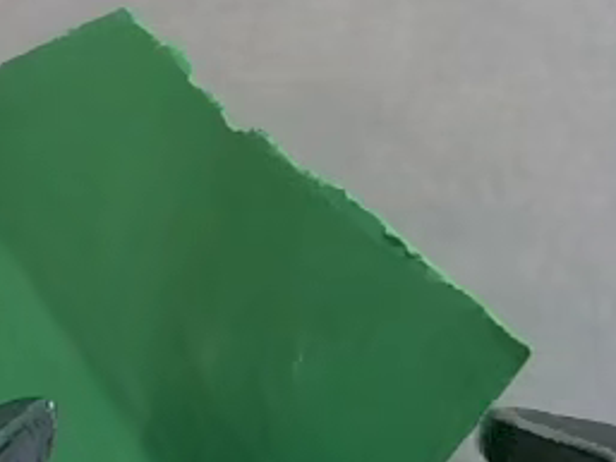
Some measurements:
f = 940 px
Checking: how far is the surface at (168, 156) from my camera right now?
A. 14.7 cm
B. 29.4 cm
A
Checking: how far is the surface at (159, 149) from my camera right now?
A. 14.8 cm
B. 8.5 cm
A
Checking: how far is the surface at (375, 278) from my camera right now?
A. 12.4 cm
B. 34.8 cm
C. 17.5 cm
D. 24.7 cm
A
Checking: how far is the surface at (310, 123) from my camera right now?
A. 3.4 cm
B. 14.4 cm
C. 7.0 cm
B
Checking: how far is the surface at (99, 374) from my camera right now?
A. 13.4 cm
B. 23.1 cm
A
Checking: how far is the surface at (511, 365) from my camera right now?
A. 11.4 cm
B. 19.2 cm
A
